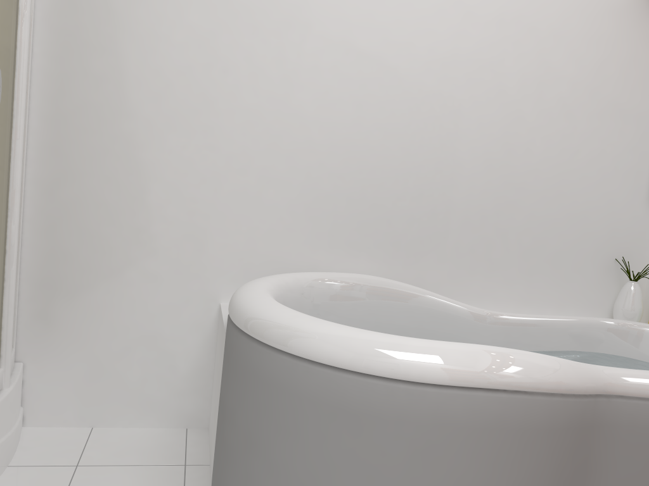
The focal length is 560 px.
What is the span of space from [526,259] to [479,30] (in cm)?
94

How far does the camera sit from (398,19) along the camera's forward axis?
2093mm

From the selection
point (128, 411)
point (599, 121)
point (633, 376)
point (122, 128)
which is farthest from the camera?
point (599, 121)

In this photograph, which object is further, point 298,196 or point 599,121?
point 599,121

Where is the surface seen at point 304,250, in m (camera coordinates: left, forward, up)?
(0.08, 2.13, -0.03)

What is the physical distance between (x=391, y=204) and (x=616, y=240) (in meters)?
1.04

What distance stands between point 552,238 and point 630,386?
3.27 feet

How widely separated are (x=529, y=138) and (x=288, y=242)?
1.06m

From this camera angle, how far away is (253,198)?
206 centimetres

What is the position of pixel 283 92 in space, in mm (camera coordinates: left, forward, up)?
(148, 2034, 545)

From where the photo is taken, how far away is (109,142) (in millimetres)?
1927

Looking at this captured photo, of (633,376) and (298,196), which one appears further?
(298,196)

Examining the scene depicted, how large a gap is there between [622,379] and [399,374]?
2.22 feet

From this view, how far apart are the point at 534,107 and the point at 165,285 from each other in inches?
62.9

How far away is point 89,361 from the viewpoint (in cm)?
200

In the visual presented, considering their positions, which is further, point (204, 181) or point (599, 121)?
point (599, 121)

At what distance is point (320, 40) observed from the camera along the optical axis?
204 cm

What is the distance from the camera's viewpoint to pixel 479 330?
6.70 ft

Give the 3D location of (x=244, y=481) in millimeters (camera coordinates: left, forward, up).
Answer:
(194, 1368, -581)

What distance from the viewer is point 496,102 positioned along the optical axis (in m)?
2.22

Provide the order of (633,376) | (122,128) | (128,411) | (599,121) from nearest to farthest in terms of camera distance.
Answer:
(633,376)
(122,128)
(128,411)
(599,121)

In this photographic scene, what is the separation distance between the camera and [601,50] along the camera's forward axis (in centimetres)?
229

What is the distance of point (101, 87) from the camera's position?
74.8 inches
